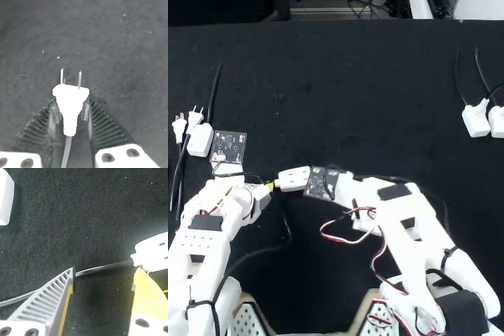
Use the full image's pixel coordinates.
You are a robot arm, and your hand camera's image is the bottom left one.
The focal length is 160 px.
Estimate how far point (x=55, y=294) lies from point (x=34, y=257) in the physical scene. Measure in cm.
7.0 cm
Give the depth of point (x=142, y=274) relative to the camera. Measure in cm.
11.6 cm
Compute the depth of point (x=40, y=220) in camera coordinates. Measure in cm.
16.5 cm
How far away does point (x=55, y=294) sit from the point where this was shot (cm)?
9.6 cm
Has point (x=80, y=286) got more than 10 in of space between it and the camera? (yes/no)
no
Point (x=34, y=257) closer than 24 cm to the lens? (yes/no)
yes
